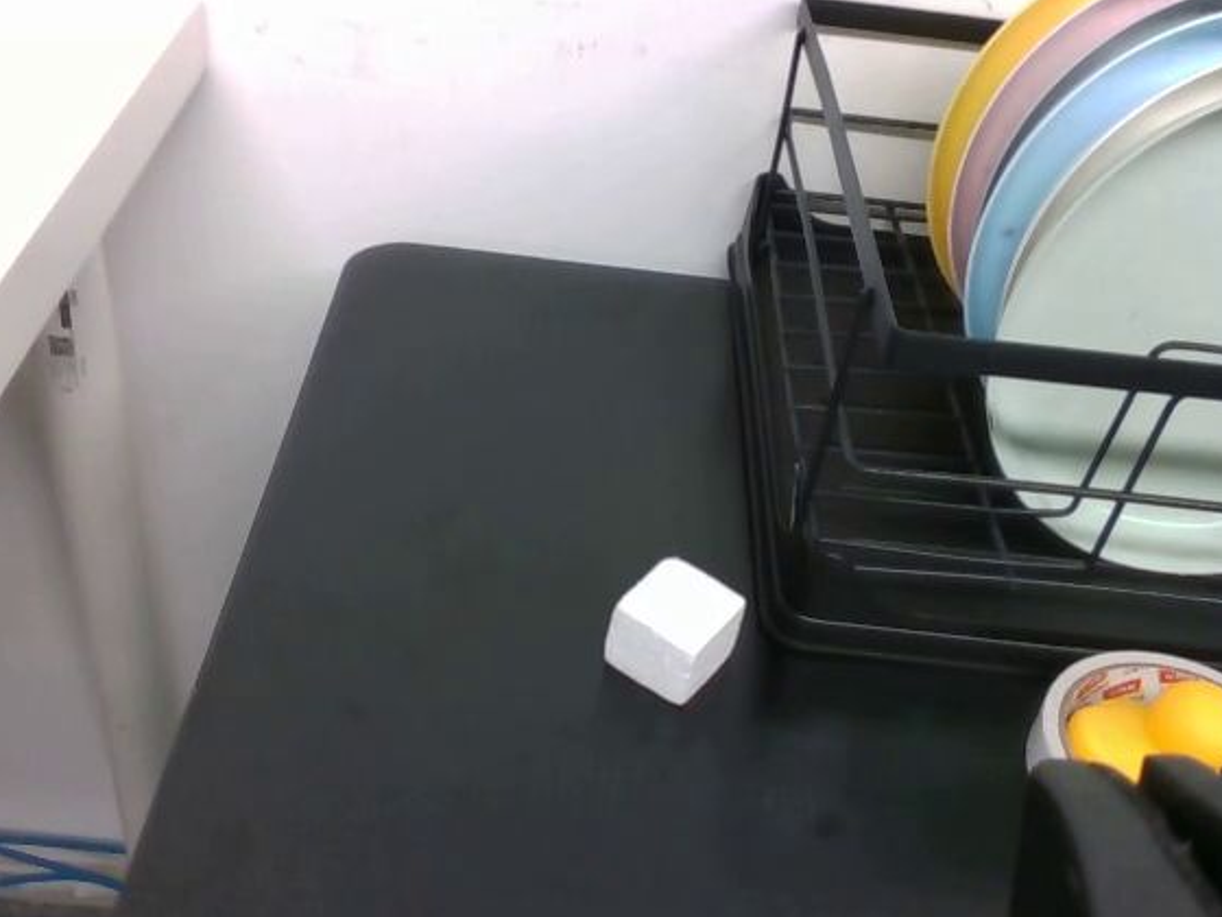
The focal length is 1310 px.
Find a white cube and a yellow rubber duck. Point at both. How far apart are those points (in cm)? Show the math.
White cube: pixel (675, 627), depth ≈ 45.2 cm
Yellow rubber duck: pixel (1159, 730), depth ≈ 43.8 cm
Gap in the image plane ≈ 16.2 cm
Depth gap = 45.2 - 43.8 = 1.4 cm
Distance = √(gap in the image plane² + depth gap²) = √(16.2² + 1.4²) = 16.3 cm
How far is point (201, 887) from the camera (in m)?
0.39
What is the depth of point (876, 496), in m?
0.55
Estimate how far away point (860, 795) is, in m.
0.44
